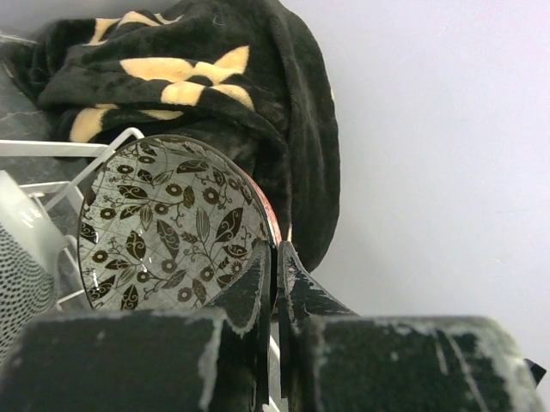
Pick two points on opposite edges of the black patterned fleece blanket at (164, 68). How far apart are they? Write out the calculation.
Actual size ≈ 35.7 cm
Opposite edges: (68, 19), (338, 158)
Size in the image = √((338 - 68)² + (158 - 19)²) = 304 px
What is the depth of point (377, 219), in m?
0.555
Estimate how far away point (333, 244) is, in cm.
58.6
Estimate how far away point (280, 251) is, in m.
0.127
